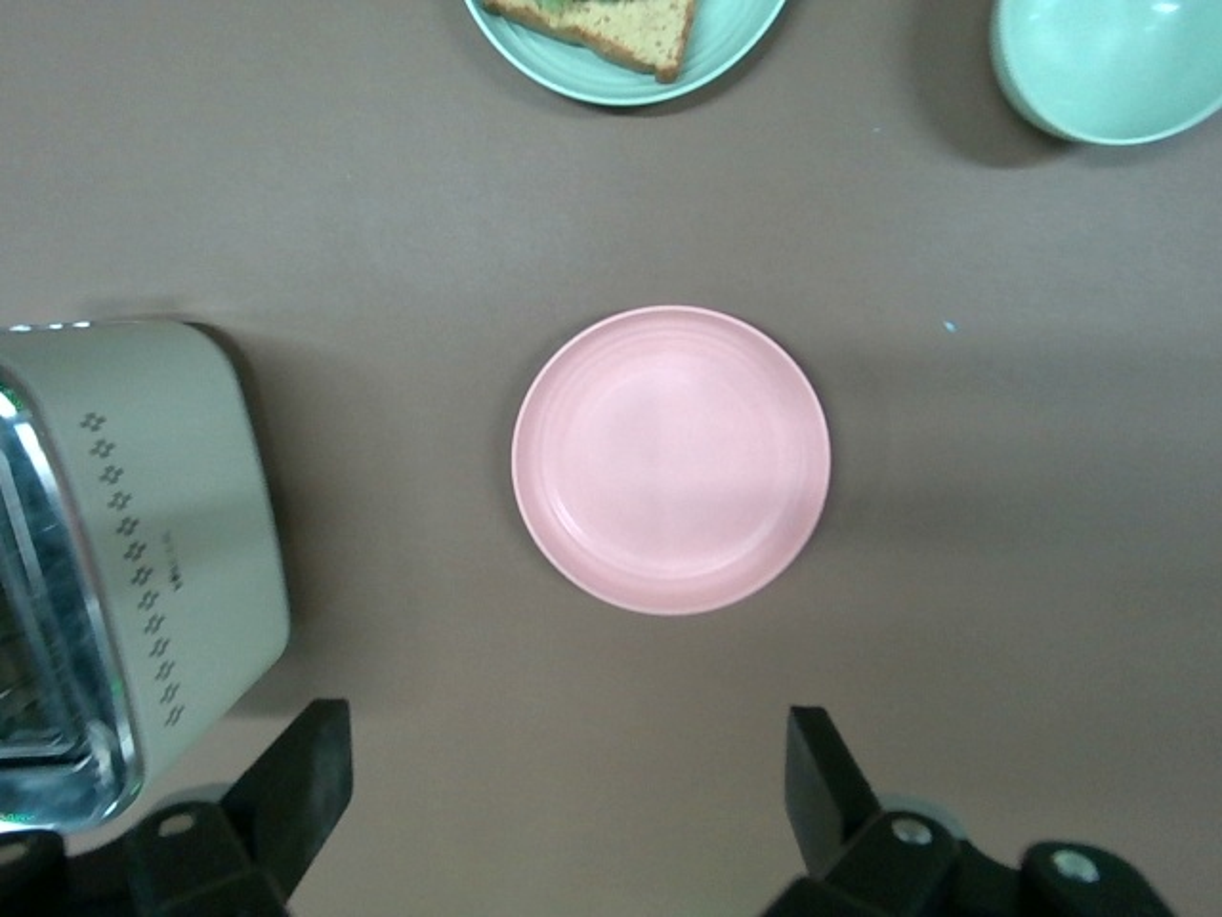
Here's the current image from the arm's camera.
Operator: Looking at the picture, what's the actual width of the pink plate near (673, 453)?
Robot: about 19.8 centimeters
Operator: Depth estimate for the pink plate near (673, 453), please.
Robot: about 48.4 centimeters
